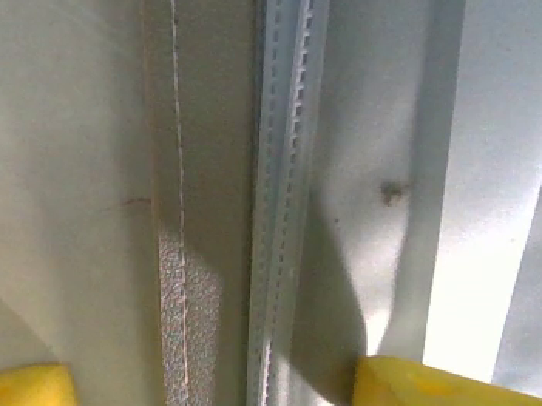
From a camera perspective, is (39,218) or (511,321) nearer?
(39,218)

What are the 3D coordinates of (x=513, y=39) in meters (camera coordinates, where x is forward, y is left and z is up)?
(0.080, -0.031, 0.021)

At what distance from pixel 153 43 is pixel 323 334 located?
0.157 ft

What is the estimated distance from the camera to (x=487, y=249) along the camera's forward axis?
0.308ft

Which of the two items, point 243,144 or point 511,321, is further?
point 511,321

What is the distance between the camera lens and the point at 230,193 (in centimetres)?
7.9

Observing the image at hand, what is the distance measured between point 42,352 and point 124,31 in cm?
4.8

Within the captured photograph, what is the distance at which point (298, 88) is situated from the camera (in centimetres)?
7.4

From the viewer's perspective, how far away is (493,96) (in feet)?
0.271

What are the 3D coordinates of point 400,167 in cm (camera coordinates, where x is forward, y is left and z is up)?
(8.3, -1.7, 0.5)

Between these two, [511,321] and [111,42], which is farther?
[511,321]

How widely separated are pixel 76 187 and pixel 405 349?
0.181 feet

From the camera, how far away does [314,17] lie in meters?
0.071

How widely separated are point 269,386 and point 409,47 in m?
0.052

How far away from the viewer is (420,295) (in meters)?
0.094

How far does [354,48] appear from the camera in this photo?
0.074 m

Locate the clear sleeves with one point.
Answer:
(411, 96)

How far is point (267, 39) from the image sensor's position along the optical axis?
0.071 m
